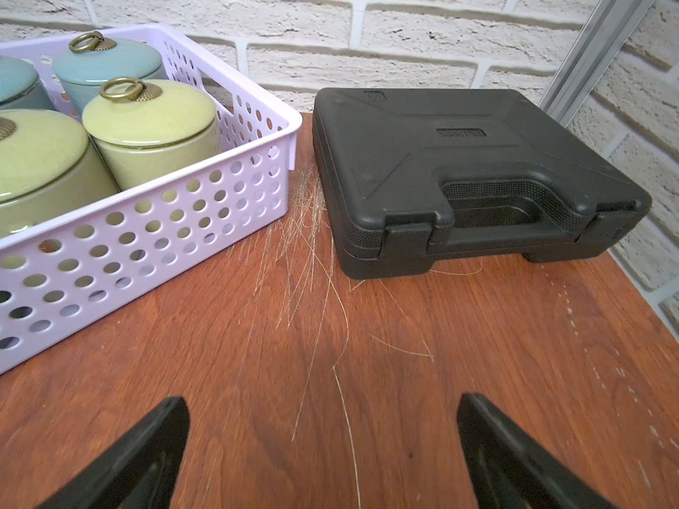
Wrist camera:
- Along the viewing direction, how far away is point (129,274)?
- 17.3 centimeters.
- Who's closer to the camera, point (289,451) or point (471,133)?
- Point (289,451).
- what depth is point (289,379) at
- 17.1 centimeters.
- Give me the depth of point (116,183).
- 18.3 centimeters.
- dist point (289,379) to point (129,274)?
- 11.7 centimeters.
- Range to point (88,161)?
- 16.1 centimeters.
